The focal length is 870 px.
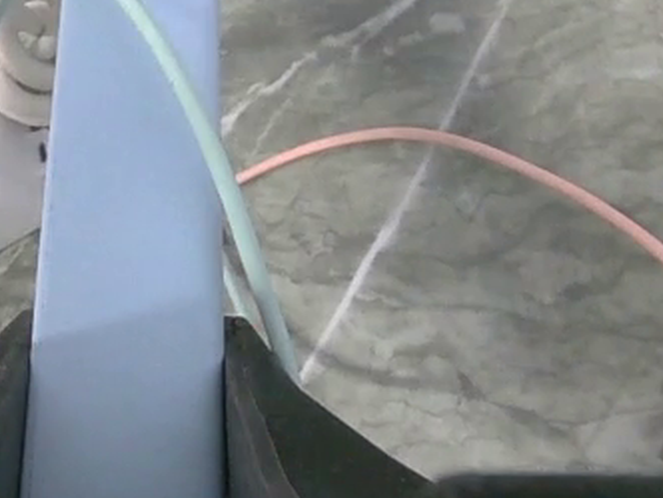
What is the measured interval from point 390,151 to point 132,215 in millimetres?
116

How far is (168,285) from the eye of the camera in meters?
0.121

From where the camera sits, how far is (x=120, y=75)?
13.3 cm

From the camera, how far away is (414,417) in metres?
0.220

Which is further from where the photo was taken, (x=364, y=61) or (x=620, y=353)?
(x=364, y=61)

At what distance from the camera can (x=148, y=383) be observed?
0.115 meters

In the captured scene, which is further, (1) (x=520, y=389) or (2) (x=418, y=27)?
(2) (x=418, y=27)

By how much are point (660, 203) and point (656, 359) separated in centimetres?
3.4

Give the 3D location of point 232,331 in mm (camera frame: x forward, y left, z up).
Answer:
(130, 15, -12)

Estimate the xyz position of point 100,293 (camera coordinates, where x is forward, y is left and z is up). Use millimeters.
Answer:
(119, 33, -6)

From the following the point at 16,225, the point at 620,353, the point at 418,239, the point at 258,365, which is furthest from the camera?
the point at 16,225

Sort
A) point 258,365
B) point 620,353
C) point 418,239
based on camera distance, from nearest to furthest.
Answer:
1. point 258,365
2. point 620,353
3. point 418,239

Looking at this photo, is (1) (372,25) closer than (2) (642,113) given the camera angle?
No

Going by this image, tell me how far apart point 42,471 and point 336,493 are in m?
0.050

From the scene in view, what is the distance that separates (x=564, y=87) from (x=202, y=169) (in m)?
0.116

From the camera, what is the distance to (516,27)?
0.222m

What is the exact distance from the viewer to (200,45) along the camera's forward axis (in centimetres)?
14.0

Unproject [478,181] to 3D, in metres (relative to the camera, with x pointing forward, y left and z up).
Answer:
(0.221, -0.034, 0.017)

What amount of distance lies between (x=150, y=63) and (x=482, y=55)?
112mm

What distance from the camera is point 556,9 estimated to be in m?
0.219

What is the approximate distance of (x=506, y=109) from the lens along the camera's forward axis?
22.1cm

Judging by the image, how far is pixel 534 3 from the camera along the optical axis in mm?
221

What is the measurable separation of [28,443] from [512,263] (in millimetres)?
135
